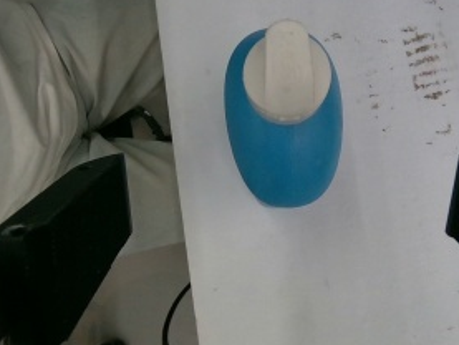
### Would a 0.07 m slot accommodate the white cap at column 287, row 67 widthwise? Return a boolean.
true

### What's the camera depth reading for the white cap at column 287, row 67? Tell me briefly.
Somewhere near 0.127 m.

